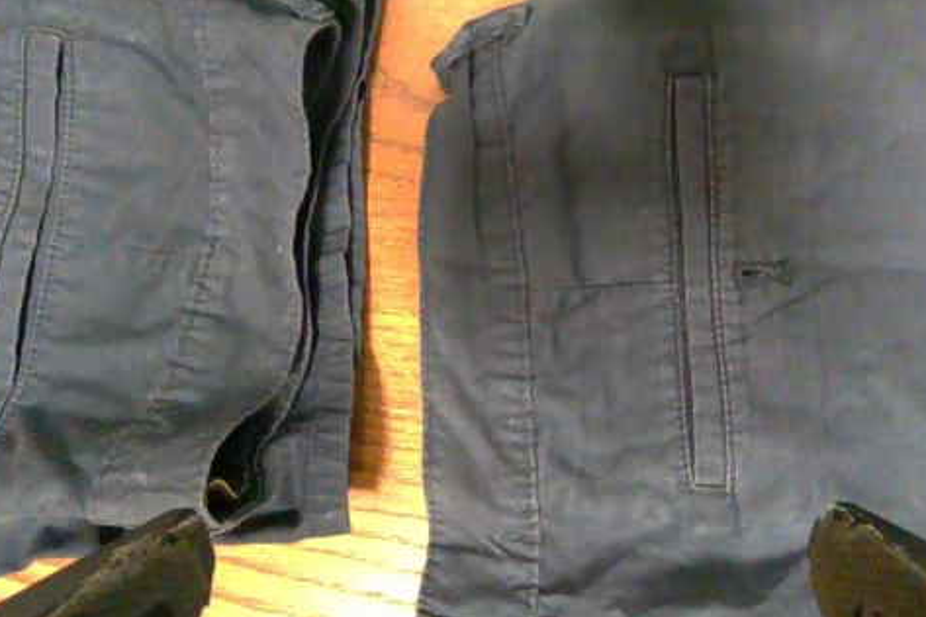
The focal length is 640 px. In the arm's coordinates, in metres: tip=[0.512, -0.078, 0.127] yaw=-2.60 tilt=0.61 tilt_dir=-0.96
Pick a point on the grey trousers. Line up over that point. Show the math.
Grey trousers: at (778, 204)
Spot straight below the gripper: (526, 469)
Gap right in the image: about 0.090 m
Gap up in the image: about 0.096 m
Image right, in the arm's axes = (cos(yaw), sin(yaw)) = (cos(-2.60), sin(-2.60)) = (-0.857, -0.516)
Image up, in the arm's axes = (-sin(yaw), cos(yaw)) = (0.516, -0.857)
Move = gap right * image right + gap up * image up = 0.090 * (-0.857, -0.516) + 0.096 * (0.516, -0.857) = (-0.028, -0.129) m
Target = tip + move = (0.512, -0.078) + (-0.028, -0.129) = (0.484, -0.207) m
Length of the move = sqrt((-0.028)^2 + (-0.129)^2) = 0.132 m
Lined up to begin with (within 0.02 m)? 0.132 >= 0.02, so no
